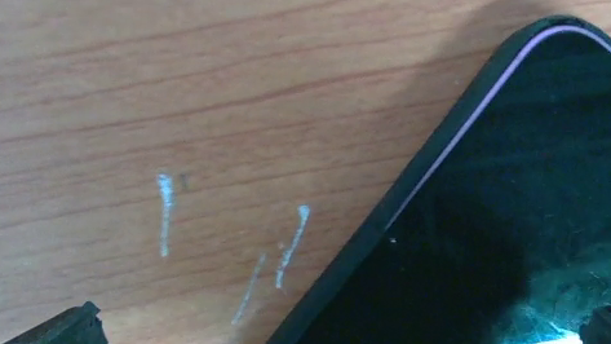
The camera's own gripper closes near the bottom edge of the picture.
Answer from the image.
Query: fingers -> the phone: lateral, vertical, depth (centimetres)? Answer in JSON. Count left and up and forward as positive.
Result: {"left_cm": -5.0, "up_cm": 1.8, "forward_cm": 2.5}
